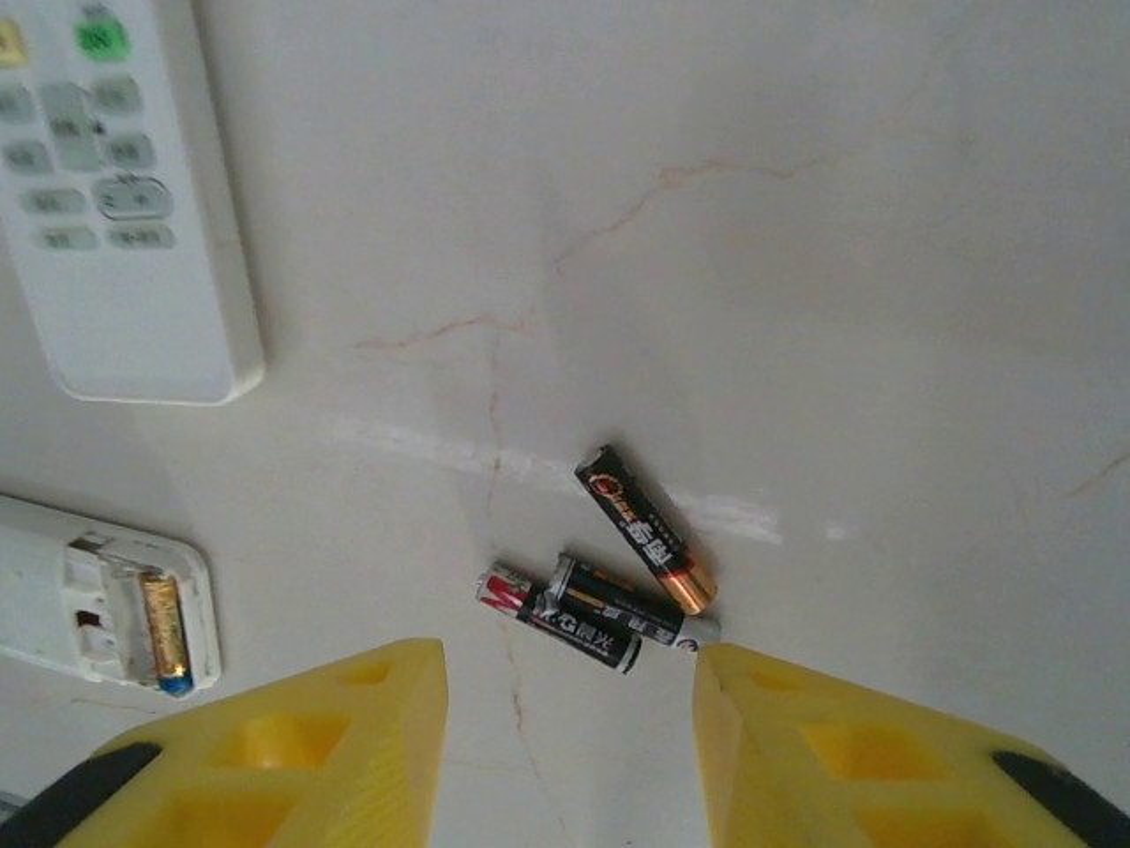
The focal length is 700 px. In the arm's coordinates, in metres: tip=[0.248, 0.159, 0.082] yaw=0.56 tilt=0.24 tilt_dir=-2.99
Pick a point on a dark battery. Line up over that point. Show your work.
Dark battery: pixel (606, 477)
Spot straight below the gripper: (636, 472)
Offset right in the image ≈ -0.006 m
Offset up in the image ≈ -0.001 m
Image right, in the arm's axes = (cos(yaw), sin(yaw)) = (cos(0.56), sin(0.56)) = (0.847, 0.531)
Image up, in the arm's axes = (-sin(yaw), cos(yaw)) = (-0.531, 0.847)
Move = offset right * image right + offset up * image up = -0.006 * (0.847, 0.531) + (-0.001) * (-0.531, 0.847) = (-0.005, -0.004) m
Goal = tip + move = (0.248, 0.159) + (-0.005, -0.004) = (0.243, 0.155) m
Length of the move = sqrt((-0.005)^2 + (-0.004)^2) = 0.006 m
Lined up before the move (within 0.02 m)? 0.006 < 0.02, so yes
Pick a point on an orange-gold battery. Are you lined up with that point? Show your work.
Orange-gold battery: pixel (159, 590)
Spot straight below the gripper: (636, 472)
Offset right in the image ≈ -0.133 m
Offset up in the image ≈ -0.050 m
Image right, in the arm's axes = (cos(yaw), sin(yaw)) = (cos(0.56), sin(0.56)) = (0.847, 0.531)
Image up, in the arm's axes = (-sin(yaw), cos(yaw)) = (-0.531, 0.847)
Move = offset right * image right + offset up * image up = -0.133 * (0.847, 0.531) + (-0.050) * (-0.531, 0.847) = (-0.086, -0.113) m
Goal = tip + move = (0.248, 0.159) + (-0.086, -0.113) = (0.162, 0.046) m
Length of the move = sqrt((-0.086)^2 + (-0.113)^2) = 0.142 m
Lined up (within 0.02 m)? 0.142 >= 0.02, so no
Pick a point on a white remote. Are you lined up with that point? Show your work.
White remote: pixel (115, 204)
Spot straight below the gripper: (636, 472)
Offset right in the image ≈ -0.113 m
Offset up in the image ≈ 0.055 m
Image right, in the arm's axes = (cos(yaw), sin(yaw)) = (cos(0.56), sin(0.56)) = (0.847, 0.531)
Image up, in the arm's axes = (-sin(yaw), cos(yaw)) = (-0.531, 0.847)
Move = offset right * image right + offset up * image up = -0.113 * (0.847, 0.531) + 0.055 * (-0.531, 0.847) = (-0.125, -0.013) m
Goal = tip + move = (0.248, 0.159) + (-0.125, -0.013) = (0.123, 0.146) m
Length of the move = sqrt((-0.125)^2 + (-0.013)^2) = 0.126 m
Lined up (within 0.02 m)? 0.126 >= 0.02, so no
